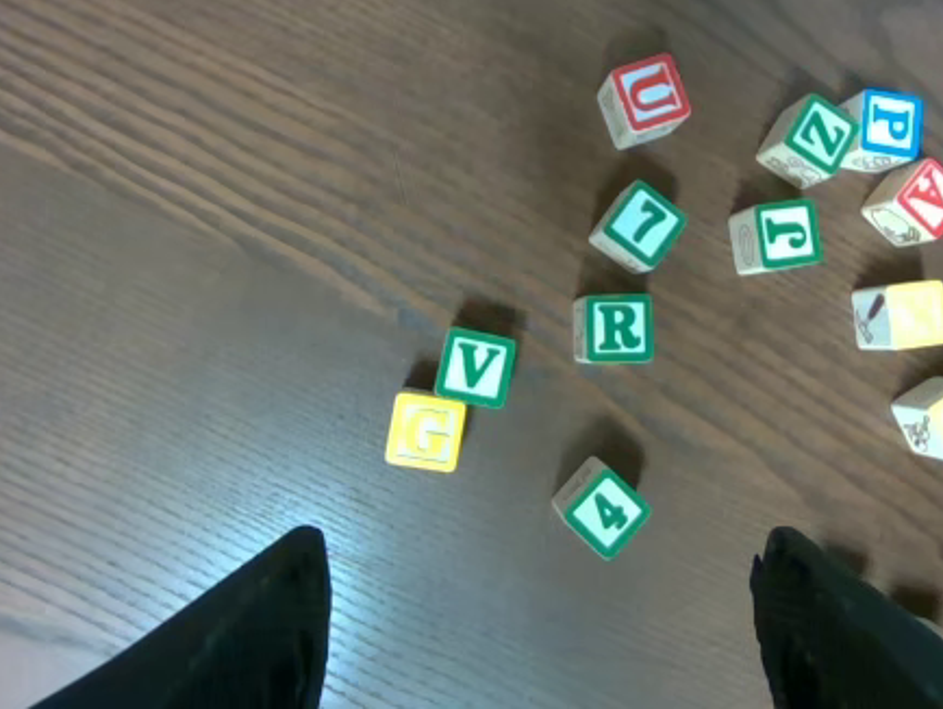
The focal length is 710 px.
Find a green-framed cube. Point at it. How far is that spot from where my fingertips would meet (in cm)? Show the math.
Where the fingertips would meet: pixel (529, 567), depth ≈ 9.5 cm
Green-framed cube: pixel (481, 353), depth ≈ 30.5 cm
Forward = object depth − fingertip depth = 30.5 − 9.5 = 21.0 cm
Right of the fingertips ≈ -2.3 cm
Down from the fingertips ≈ -1.8 cm
Straight-line distance = √(forward² + right² + down²) = √(21.0² + (-2.3)² + (-1.8)²) = 21.2 cm
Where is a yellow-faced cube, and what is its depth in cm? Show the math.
Position in the image: (424, 433)
Edge pixels: (419, 469), (432, 396)
Span in the image = √((432 − 419)² + (469 − 396)²) = 74 px
Real span ≈ 3.1 cm
Depth = focal length × real span / span in the image = 710 × 3.1 / 74 = 29.7 cm
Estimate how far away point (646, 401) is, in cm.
34.4
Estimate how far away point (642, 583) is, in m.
0.341
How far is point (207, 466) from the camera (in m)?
0.317
